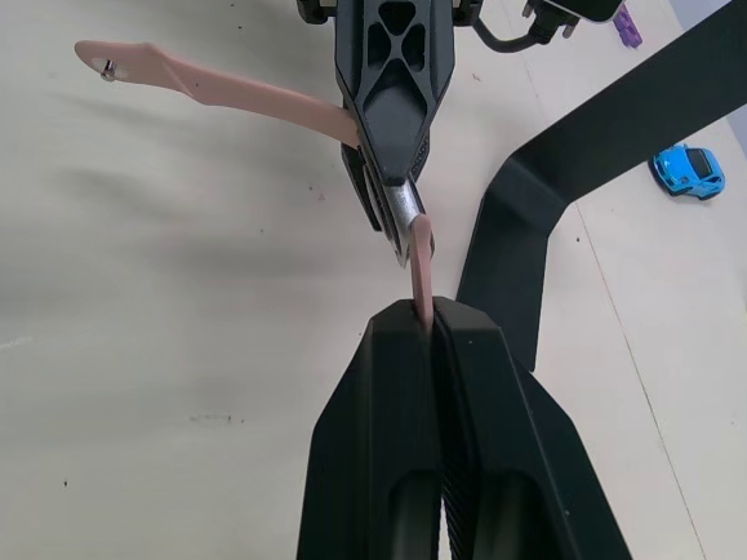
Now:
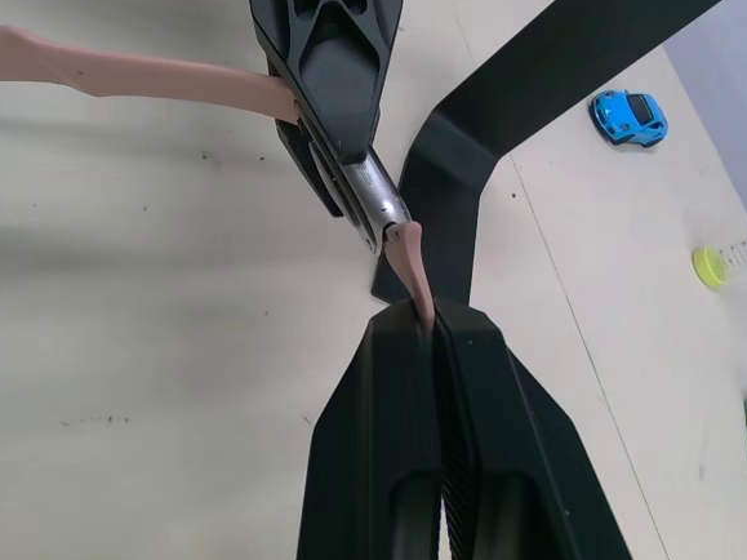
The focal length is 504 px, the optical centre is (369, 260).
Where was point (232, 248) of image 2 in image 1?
[334, 270]
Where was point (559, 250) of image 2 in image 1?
[619, 295]
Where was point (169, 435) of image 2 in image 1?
[278, 434]
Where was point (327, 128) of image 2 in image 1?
moved
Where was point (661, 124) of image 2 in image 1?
[719, 178]
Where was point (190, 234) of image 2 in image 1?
[299, 254]
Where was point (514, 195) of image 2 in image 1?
[578, 239]
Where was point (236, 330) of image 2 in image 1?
[335, 345]
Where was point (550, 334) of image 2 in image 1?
[610, 375]
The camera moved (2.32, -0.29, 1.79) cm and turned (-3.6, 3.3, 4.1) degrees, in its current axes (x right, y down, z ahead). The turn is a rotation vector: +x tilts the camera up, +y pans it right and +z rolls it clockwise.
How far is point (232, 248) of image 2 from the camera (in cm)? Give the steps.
Match in image 1: (334, 270)
Lens distortion: small
Without the rotation = (334, 270) rotated by (3.6, -3.3, -4.1) degrees = (304, 242)
Disparity in x = 304 - 232 = 72 px
Pixels from centre = 304 - 369 = -65 px
Depth = (focal length * move right - pixels from centre * move ahead) / disparity = (504 * 2.32 - (-65) * 1.79) / 72 = (1169.28 - (-116.35)) / 72 = 1285.63 / 72 = 17.9 cm
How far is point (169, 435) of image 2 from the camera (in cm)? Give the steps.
Match in image 1: (278, 434)
Lens distortion: small
Without the rotation = (278, 434) rotated by (3.6, -3.3, -4.1) degrees = (261, 408)
Disparity in x = 261 - 169 = 92 px
Pixels from centre = 261 - 369 = -108 px
Depth = (focal length * move right - pixels from centre * move ahead) / disparity = (504 * 2.32 - (-108) * 1.79) / 92 = (1169.28 - (-193.32)) / 92 = 1362.6 / 92 = 14.8 cm
